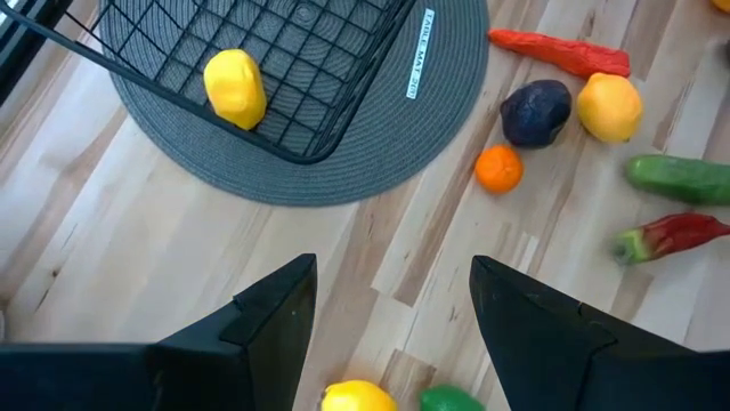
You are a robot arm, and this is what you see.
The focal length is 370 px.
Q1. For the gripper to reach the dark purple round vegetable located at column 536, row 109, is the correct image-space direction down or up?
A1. up

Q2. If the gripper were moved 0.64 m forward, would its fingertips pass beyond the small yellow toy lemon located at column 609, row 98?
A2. yes

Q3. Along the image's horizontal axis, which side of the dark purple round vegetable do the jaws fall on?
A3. left

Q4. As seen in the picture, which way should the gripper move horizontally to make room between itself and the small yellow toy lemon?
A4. left

